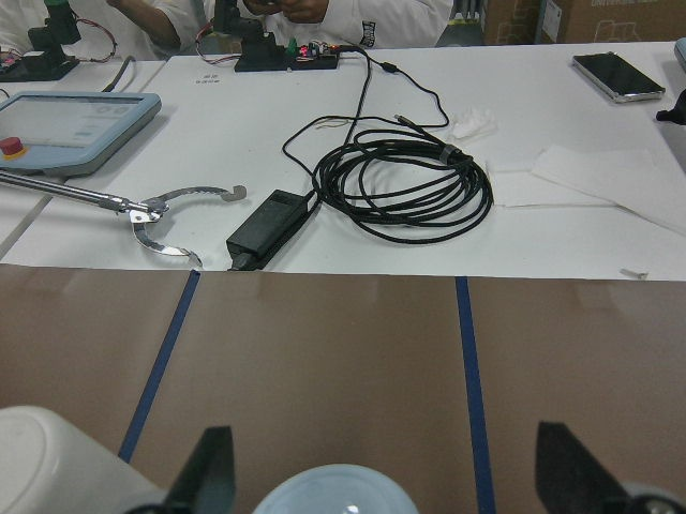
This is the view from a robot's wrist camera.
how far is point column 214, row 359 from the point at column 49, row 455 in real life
About 222 mm

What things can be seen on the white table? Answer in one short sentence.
There is a coiled black cable with a black power adapter, a metal claw tool, a blue-grey device with a red button, a phone-like device, some small electronics and thin clear plastic.

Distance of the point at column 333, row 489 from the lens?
About 160 mm

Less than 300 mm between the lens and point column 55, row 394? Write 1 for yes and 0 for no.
0

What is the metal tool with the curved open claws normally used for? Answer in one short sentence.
It is normally used for grabbing and picking up things that are out of reach.

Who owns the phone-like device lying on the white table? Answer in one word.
Unknown

